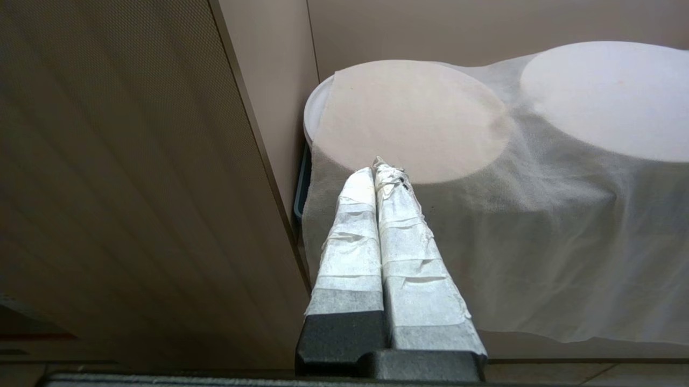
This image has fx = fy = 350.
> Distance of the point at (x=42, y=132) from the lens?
26.7 centimetres
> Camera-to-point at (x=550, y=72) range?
44.3 centimetres
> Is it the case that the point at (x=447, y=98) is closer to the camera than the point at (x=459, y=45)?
yep
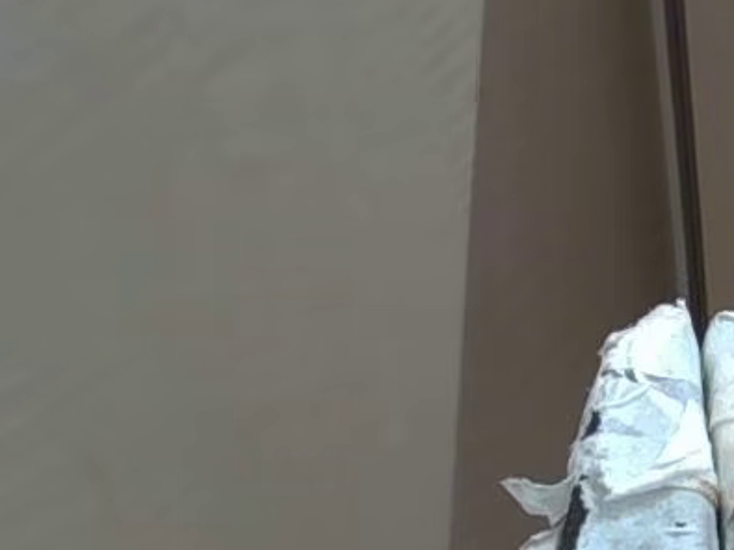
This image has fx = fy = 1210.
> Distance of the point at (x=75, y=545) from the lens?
60.5 centimetres
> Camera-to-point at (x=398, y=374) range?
72.4 centimetres
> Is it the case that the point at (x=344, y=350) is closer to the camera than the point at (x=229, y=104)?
nope
